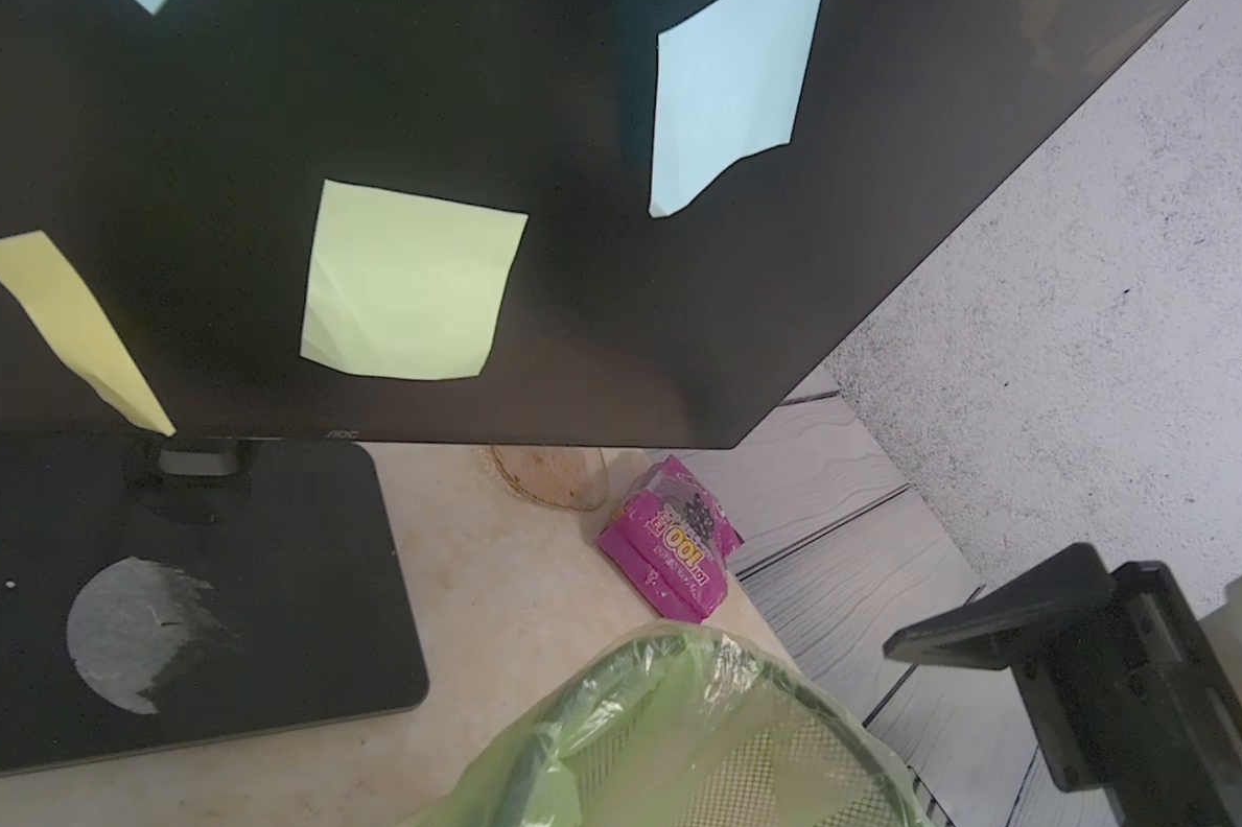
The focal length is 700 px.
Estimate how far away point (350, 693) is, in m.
0.437
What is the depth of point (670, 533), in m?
0.665
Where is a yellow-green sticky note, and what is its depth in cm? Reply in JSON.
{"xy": [25, 261], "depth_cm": 20.9}
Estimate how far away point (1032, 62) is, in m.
0.334
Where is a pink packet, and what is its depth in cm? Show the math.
Pixel: (672, 539)
Edge pixels: (628, 491), (724, 597)
Size in pixels = √((724 − 628)² + (597 − 491)²) = 143 px
Real size ≈ 13.8 cm
Distance = focal length × real size ÷ size in pixels = 700 × 13.8 ÷ 143 = 67.6 cm
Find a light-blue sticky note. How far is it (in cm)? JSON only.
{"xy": [735, 52], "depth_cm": 25.5}
